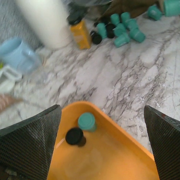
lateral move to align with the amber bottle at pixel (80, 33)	left: 6.2cm
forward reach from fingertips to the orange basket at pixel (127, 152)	0.5cm
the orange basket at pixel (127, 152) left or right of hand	right
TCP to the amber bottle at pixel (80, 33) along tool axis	32.7cm
